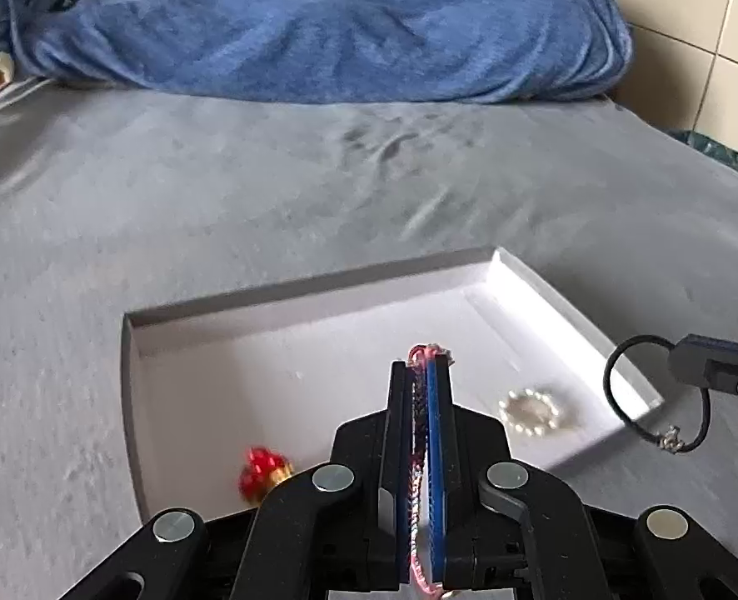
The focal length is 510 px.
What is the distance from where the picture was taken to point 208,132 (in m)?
0.669

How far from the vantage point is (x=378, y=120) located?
2.562 feet

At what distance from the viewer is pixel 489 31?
0.890 metres

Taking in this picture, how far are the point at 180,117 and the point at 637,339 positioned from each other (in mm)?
680

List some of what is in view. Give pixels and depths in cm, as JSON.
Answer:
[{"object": "bed", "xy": [88, 216], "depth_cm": 45.6}]

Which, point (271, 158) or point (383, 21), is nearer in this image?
point (271, 158)

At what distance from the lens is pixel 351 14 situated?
85.9 cm

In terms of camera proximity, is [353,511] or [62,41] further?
[62,41]

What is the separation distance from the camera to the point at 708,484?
0.864ft

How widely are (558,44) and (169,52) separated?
0.747 meters

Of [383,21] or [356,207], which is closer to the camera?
[356,207]

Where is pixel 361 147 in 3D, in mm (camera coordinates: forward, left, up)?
(659, 11, 201)

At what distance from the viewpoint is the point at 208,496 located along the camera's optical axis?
9.82 inches

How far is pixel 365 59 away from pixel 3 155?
0.641 m

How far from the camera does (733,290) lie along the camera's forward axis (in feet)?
1.474

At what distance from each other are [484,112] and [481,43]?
15.5 centimetres

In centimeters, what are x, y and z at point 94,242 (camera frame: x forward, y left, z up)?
(42.4, 25.4, 4.7)

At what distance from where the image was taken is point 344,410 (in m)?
0.308
